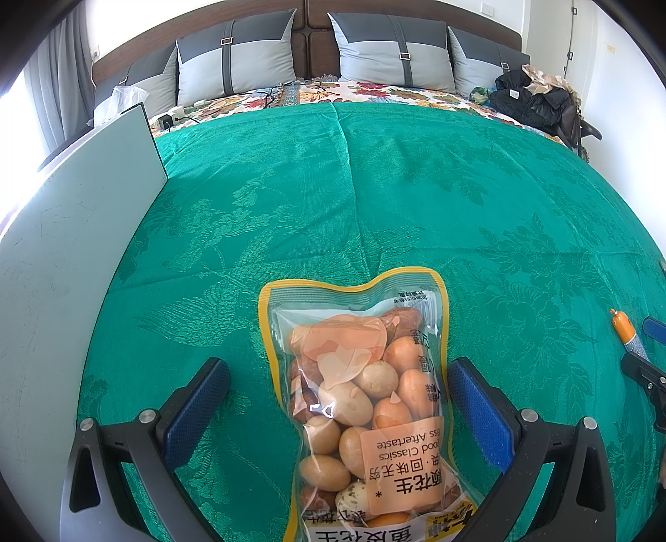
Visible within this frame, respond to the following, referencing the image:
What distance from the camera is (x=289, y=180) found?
0.668ft

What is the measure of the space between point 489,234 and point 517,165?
19.5 cm

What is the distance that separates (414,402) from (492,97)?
1297 mm

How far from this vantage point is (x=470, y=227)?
0.554 feet

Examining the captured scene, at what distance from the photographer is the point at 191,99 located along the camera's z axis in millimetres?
773

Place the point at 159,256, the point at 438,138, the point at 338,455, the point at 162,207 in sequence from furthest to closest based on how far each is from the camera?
1. the point at 438,138
2. the point at 162,207
3. the point at 159,256
4. the point at 338,455

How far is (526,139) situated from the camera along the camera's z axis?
0.35 metres

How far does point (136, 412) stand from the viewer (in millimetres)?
92

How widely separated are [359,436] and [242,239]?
13.9 centimetres

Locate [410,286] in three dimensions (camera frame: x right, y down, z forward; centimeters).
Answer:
(3.5, 0.0, 12.0)

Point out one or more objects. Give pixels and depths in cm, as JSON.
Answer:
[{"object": "glossy peanut pouch", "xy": [366, 409], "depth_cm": 8.1}]

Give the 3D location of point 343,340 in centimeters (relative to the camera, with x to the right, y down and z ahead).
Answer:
(0.3, 2.1, 9.8)

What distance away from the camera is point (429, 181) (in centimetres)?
20.4

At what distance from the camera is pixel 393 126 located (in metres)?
0.29

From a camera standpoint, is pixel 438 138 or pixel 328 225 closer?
pixel 328 225

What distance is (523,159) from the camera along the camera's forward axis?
0.883 ft

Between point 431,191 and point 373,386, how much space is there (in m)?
0.17

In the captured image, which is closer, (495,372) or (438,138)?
(495,372)
